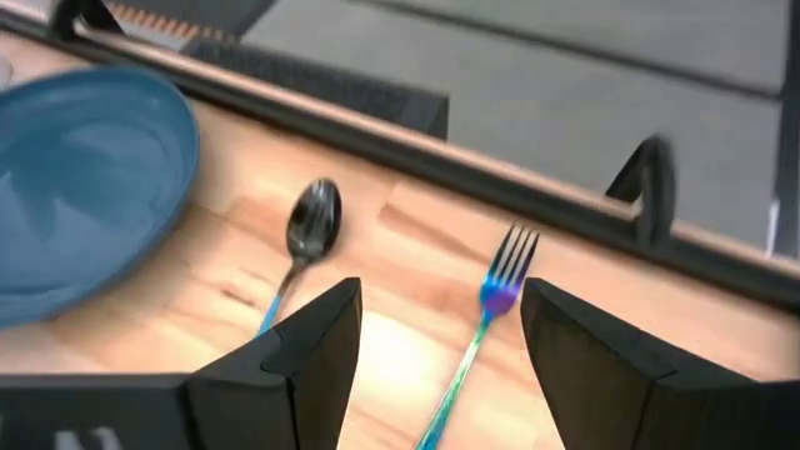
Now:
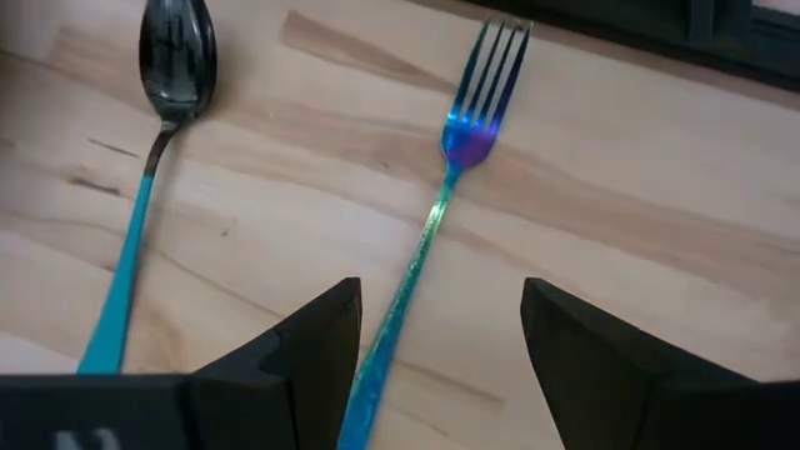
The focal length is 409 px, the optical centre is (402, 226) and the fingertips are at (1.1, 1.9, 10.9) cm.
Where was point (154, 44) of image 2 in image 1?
[305, 214]
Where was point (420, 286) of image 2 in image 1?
[460, 398]
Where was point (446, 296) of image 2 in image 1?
[479, 408]
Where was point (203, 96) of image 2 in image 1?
[326, 249]
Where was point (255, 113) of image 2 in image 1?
[355, 263]
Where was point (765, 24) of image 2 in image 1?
[682, 245]
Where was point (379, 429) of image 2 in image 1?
out of view
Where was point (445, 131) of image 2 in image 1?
[482, 290]
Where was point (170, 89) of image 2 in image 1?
[306, 242]
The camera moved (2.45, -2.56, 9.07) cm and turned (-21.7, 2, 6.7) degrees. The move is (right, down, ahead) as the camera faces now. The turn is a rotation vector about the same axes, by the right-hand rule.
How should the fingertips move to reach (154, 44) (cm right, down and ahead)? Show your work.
Match in image 1: (305, 214)
Lens distortion: small
Without the rotation = (305, 214) rotated by (21.7, -2, -6.7) degrees = (270, 63)
Parallax in x = 270 − 154 = 116 px
Pixels from centre = 270 − 402 = -132 px
Depth = (focal length × move right − pixels from centre × move ahead) / parallax = (409 × 2.45 − (-132) × 9.07) / 116 = (1002.05 − (-1197.24)) / 116 = 2199.29 / 116 = 19.0 cm
Right of the camera ≈ -11.7 cm
Down from the camera ≈ -8.6 cm
Offset = (right, down, depth) − fingertips = (-11.7, -8.6, 19.0) − (1.1, 1.9, 10.9) = (-12.8, -10.5, 8.1) cm
Between the fingers? no
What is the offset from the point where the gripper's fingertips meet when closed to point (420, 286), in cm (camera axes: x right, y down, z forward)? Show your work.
Match in image 1: (460, 398)
Lens distortion: small
Without the rotation = (460, 398) rotated by (21.7, -2, -6.7) degrees = (451, 228)
Parallax in y = 228 − 286 = -58 px
Pixels from centre = 228 − 226 = 2 px
Depth = (focal length × move down − pixels from centre × move ahead) / parallax = (409 × (-2.56) − 2 × 9.07) / (-58) = (-1047.04 − 18.14) / (-58) = -1065.18 / (-58) = 18.4 cm
Right of the camera = (x − centre x) × depth / focal length = (420 − 402) × 18.4 / 409 = 0.8 cm
Down from the camera = (y − centre y) × depth / focal length = (286 − 226) × 18.4 / 409 = 2.7 cm
Offset = (right, down, depth) − fingertips = (0.8, 2.7, 18.4) − (1.1, 1.9, 10.9) = (-0.3, 0.8, 7.5) cm
Between the fingers? no
